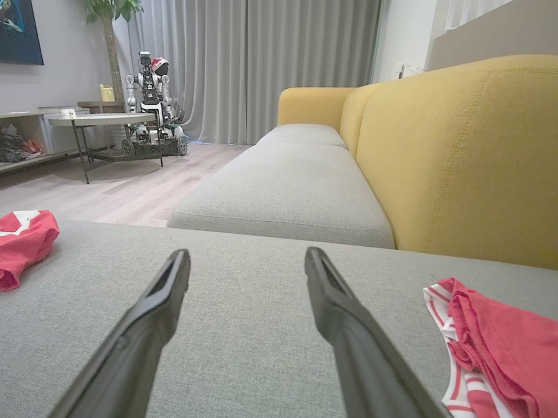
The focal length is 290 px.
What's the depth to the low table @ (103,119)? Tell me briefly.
From the lens, the low table @ (103,119) is about 1.953 metres away.

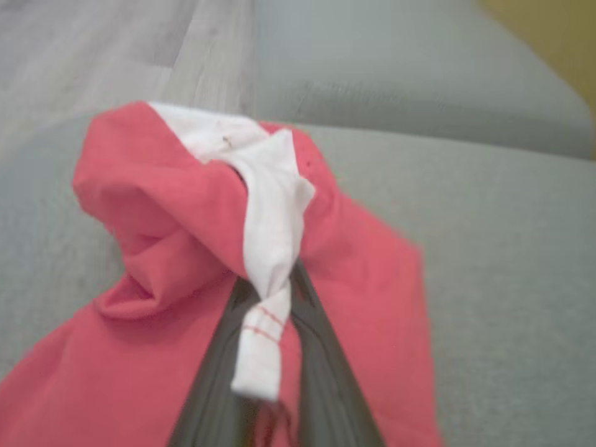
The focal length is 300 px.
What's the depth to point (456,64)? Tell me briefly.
From the lens, point (456,64) is about 0.476 metres away.

